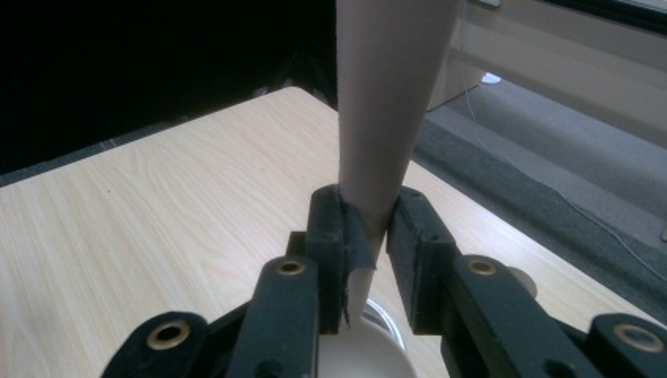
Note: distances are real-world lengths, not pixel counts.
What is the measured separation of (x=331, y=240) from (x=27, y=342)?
16.24 inches

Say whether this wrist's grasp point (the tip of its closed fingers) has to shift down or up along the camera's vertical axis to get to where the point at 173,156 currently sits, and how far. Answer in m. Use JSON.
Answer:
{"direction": "up", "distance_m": 0.056}

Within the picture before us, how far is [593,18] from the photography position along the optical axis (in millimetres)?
1339

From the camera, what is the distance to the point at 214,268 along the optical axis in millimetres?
399

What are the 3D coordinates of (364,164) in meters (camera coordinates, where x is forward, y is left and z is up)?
(0.080, -0.007, 0.006)

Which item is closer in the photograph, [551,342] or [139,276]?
[551,342]

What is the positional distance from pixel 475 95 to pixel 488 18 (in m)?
0.76

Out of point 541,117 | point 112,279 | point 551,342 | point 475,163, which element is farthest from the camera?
point 541,117

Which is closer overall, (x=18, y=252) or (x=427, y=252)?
(x=427, y=252)

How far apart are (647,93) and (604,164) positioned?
653 mm

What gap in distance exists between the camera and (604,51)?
53.80 inches

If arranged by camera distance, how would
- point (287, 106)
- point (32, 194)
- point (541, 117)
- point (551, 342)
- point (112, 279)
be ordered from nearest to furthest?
point (551, 342) → point (112, 279) → point (32, 194) → point (287, 106) → point (541, 117)

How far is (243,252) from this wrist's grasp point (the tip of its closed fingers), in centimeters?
33.4

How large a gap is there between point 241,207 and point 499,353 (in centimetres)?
44.4

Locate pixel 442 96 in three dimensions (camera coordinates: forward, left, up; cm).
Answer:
(212.7, -68.5, 57.2)

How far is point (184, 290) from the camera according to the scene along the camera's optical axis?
1.238 ft

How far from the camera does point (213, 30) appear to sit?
0.91m

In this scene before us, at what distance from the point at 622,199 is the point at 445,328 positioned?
2.15 metres

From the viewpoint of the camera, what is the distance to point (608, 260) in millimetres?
1421

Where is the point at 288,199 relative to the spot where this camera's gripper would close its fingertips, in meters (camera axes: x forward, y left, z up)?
(0.374, 0.072, -0.008)

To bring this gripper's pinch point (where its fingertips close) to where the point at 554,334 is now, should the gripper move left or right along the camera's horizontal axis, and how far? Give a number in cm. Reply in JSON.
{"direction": "right", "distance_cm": 2.6}

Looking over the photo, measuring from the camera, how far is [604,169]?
1.85 m

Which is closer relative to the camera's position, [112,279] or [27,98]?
[112,279]

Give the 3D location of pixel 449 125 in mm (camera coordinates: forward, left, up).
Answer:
(2041, -694, 379)

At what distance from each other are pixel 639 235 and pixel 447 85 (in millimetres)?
1212

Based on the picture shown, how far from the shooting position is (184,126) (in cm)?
58.8

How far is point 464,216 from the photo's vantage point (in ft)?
1.60
